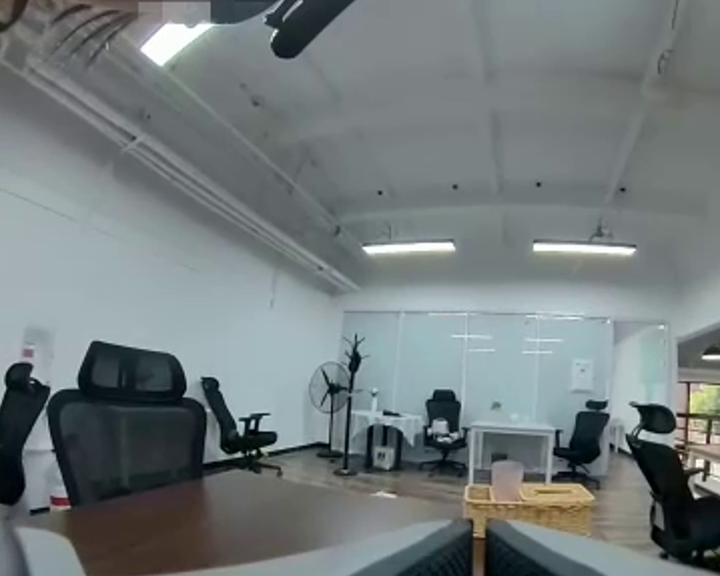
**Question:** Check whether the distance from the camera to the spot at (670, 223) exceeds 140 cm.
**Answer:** yep

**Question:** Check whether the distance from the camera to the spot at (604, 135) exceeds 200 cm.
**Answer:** yep

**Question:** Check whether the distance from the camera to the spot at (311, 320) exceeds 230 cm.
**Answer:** yep

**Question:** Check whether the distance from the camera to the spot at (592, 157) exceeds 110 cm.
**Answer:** yep

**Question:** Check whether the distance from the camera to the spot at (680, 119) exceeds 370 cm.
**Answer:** nope

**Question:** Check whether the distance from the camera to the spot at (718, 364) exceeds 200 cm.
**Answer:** yep

